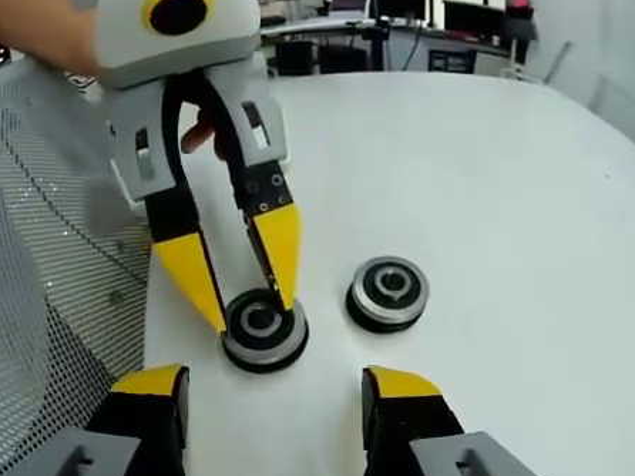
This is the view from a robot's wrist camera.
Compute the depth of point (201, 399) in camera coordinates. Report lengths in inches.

4.9 in

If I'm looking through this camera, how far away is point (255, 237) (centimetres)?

13.2 cm

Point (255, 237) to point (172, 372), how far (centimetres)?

6.8 cm

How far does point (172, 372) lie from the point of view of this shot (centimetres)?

9.3 cm

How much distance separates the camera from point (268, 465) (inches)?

4.1 in

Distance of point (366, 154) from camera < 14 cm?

no

